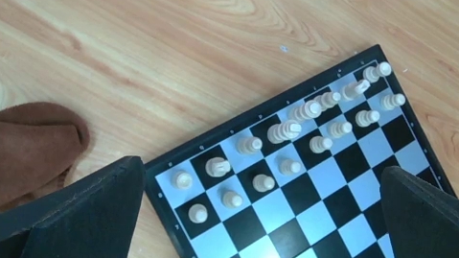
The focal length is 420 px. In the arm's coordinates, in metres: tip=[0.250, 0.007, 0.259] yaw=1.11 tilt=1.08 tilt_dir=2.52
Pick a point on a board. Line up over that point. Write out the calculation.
Board: pixel (286, 255)
Going straight down, the gripper lands at: (192, 185)
Error right in the image ≈ 0.094 m
Error up in the image ≈ -0.062 m
Image right, in the arm's axes = (cos(yaw), sin(yaw)) = (cos(1.11), sin(1.11)) = (0.445, 0.896)
Image up, in the arm's axes = (-sin(yaw), cos(yaw)) = (-0.896, 0.445)
Move = error right × image right + error up × image up = 0.094 × (0.445, 0.896) + (-0.062) × (-0.896, 0.445) = (0.097, 0.057) m
New position = tip + move = (0.250, 0.007) + (0.097, 0.057) = (0.347, 0.064) m
Length of the move = √(0.097² + 0.057²) = 0.113 m
Lined up before the move (within 0.02 m)? 0.113 ≥ 0.02, so no
